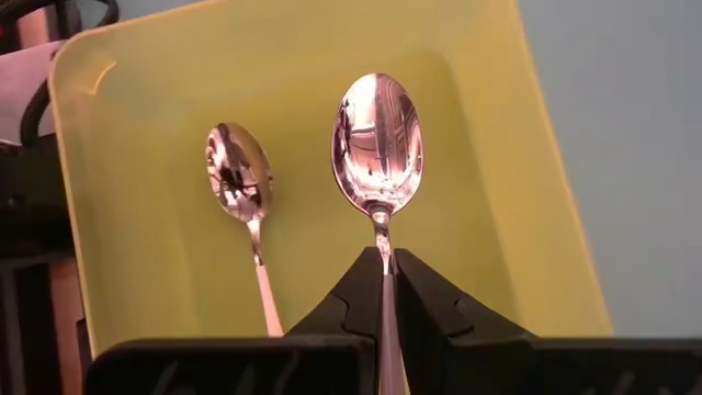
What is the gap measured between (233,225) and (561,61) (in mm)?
208

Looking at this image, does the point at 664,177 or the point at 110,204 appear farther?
the point at 664,177

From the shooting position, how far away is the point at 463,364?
53 millimetres

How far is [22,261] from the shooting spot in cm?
17.8

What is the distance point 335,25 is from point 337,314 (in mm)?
160

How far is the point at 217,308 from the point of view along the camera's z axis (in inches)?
7.60

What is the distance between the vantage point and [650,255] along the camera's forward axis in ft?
0.649

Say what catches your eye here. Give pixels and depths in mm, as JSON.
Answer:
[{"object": "yellow bin", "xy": [165, 99], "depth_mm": 190}]

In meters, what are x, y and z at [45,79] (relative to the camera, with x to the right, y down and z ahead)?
(-0.171, -0.067, 0.195)

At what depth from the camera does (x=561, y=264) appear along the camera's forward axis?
19.8cm

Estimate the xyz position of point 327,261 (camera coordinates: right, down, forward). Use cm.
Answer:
(-1.5, 3.3, 19.5)

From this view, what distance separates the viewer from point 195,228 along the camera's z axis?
195mm

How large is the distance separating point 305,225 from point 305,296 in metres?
0.039

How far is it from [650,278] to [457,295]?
7.57 inches

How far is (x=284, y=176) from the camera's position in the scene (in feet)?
0.647

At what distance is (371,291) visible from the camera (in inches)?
2.96

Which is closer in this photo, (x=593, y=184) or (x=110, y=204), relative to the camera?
(x=110, y=204)
